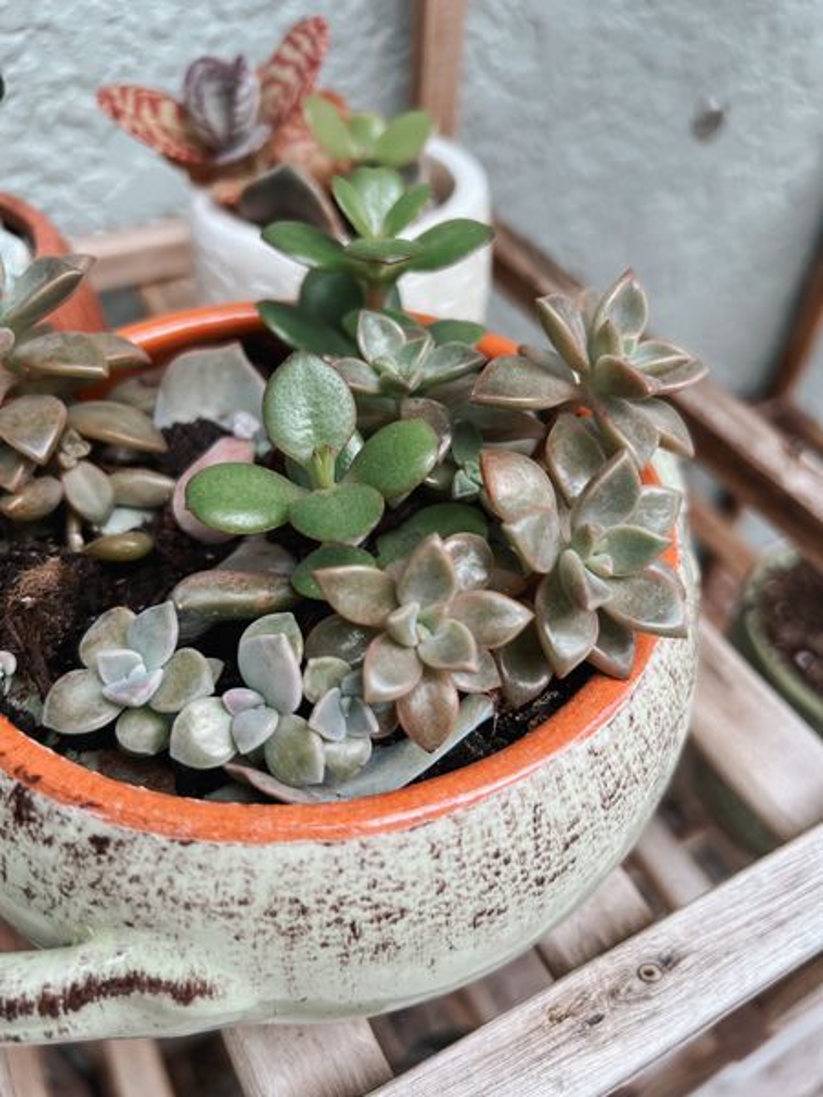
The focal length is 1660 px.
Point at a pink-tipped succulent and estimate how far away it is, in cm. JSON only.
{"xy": [231, 112], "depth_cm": 58.9}
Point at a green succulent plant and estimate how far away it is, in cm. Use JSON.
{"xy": [315, 463], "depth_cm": 44.1}
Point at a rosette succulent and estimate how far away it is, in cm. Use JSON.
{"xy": [589, 553], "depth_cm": 42.9}
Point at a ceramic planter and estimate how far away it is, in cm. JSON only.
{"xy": [280, 276], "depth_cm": 60.6}
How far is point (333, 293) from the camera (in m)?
0.51
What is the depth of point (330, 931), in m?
0.41
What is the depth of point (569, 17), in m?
0.78
